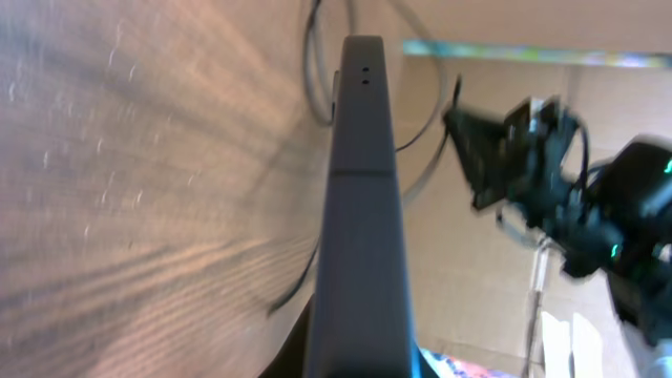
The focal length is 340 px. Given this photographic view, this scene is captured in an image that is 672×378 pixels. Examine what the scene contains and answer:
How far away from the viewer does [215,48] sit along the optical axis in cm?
23.7

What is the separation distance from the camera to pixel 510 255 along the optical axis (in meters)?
0.880

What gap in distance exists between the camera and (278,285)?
0.407 metres

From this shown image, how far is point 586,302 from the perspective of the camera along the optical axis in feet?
2.709

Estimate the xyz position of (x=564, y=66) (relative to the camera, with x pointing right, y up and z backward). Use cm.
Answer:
(60.2, 32.6, -89.4)

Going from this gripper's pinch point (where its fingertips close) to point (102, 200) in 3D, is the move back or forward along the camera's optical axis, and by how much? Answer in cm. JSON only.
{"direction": "forward", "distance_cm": 8.0}

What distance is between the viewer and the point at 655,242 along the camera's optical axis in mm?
298

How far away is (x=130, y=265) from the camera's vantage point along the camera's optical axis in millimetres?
199

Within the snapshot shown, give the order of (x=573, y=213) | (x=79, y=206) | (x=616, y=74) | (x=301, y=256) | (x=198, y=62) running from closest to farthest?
(x=79, y=206) < (x=198, y=62) < (x=573, y=213) < (x=301, y=256) < (x=616, y=74)

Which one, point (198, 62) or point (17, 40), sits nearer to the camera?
point (17, 40)

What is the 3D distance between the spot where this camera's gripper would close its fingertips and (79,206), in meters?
0.145

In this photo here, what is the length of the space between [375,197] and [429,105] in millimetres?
982

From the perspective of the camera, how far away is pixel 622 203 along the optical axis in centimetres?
30.7

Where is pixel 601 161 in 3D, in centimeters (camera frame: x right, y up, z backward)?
(66.3, 7.1, -84.7)

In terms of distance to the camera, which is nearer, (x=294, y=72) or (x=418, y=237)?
(x=294, y=72)

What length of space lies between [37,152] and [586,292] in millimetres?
1044

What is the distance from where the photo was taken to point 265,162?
33.0cm

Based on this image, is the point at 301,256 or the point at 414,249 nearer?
the point at 301,256

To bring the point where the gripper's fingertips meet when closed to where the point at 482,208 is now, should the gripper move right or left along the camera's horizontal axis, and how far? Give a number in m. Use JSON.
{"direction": "right", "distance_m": 0.153}

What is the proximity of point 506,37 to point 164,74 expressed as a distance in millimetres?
891

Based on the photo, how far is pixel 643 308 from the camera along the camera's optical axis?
294 mm

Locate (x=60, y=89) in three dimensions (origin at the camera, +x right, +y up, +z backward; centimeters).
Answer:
(-12.2, 4.4, -14.8)

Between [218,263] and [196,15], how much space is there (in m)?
0.185

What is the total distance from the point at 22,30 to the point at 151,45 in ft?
0.201

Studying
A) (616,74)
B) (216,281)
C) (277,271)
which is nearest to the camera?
(216,281)

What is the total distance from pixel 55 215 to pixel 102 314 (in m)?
0.065

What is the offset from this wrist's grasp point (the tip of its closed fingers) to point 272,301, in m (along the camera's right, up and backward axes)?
(-0.074, -0.096, -0.300)
